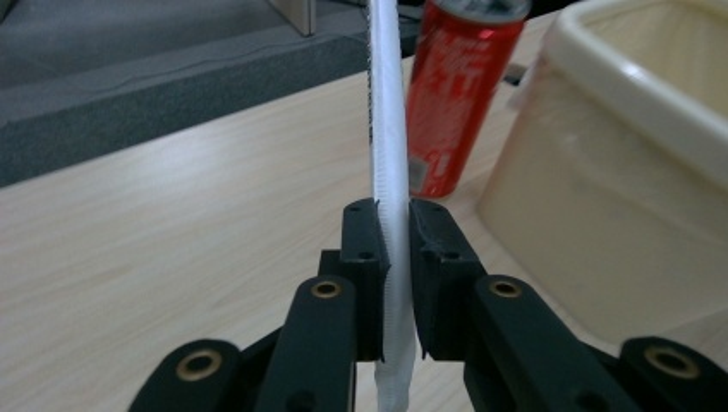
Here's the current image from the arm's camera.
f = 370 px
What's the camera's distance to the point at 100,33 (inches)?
Roughly 60.2 inches from the viewpoint.

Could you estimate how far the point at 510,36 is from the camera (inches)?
Roughly 7.7 inches.

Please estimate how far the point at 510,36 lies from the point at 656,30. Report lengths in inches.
Roughly 5.2 inches.

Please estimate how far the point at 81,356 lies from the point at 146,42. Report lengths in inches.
About 66.2 inches, straight-line.

